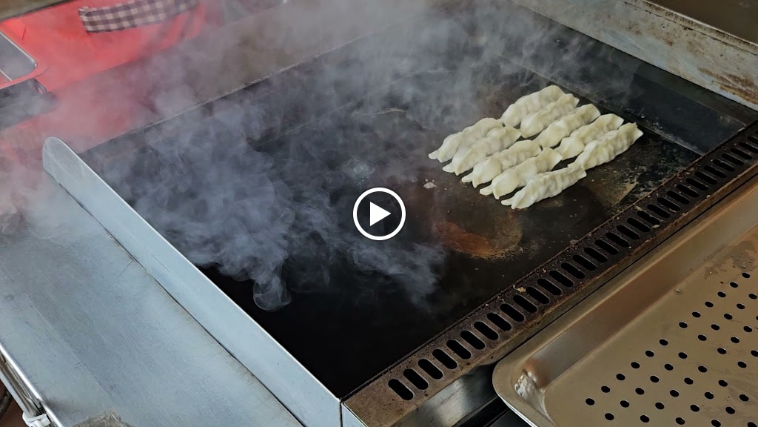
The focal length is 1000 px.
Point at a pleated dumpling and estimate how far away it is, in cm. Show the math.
Pixel: (502, 161)
Endpoints: (464, 181), (538, 144)
Size in the image = √((538 - 464)² + (181 - 144)²) = 83 px
True size ≈ 8.7 cm
Distance = focal length · true size / size in the image = 1000 · 8.7 / 83 = 104.8 cm
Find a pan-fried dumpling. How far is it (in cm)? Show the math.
Pixel: (545, 187)
Endpoints: (504, 204), (583, 170)
Size in the image = √((583 - 504)² + (204 - 170)²) = 86 px
True size ≈ 8.8 cm
Distance = focal length · true size / size in the image = 1000 · 8.8 / 86 = 102.3 cm
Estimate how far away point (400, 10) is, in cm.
119.5
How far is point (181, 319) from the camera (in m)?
0.865
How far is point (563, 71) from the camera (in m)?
1.164
